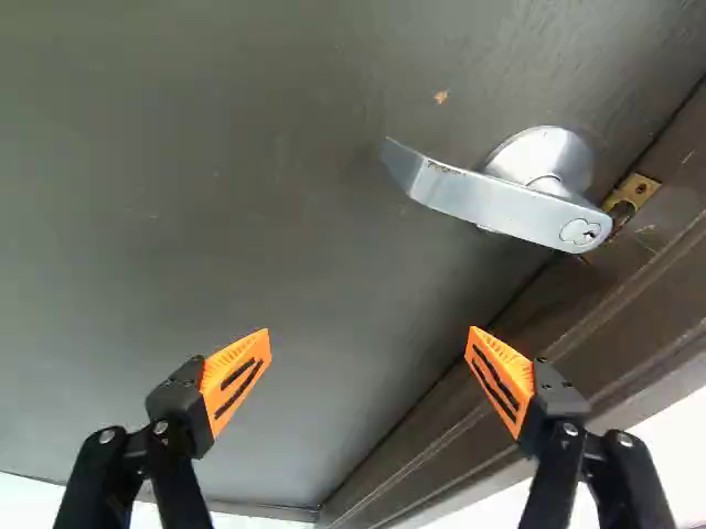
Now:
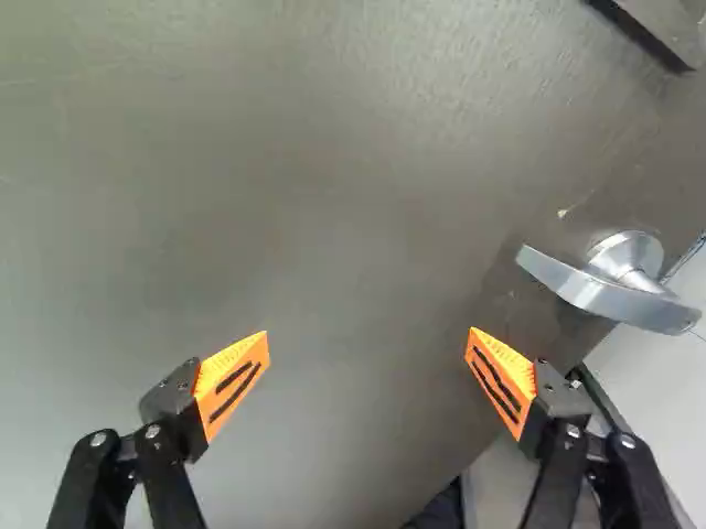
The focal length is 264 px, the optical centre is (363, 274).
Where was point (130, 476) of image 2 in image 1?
on the gripper
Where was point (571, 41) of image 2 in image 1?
out of view
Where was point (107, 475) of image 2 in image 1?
on the gripper
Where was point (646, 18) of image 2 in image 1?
out of view
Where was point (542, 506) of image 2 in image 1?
on the gripper
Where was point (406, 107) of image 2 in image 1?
out of view
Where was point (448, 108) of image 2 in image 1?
out of view
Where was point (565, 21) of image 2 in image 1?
out of view
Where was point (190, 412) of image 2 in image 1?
on the gripper
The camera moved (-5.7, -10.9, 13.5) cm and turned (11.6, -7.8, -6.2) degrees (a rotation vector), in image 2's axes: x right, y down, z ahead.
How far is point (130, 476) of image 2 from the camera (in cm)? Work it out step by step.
Match in image 1: it moves with the camera, so can't triangulate
Estimated depth ≈ 10.2 cm
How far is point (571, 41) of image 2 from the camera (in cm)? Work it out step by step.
Match in image 1: out of view, so can't triangulate
Estimated depth ≈ 16.4 cm
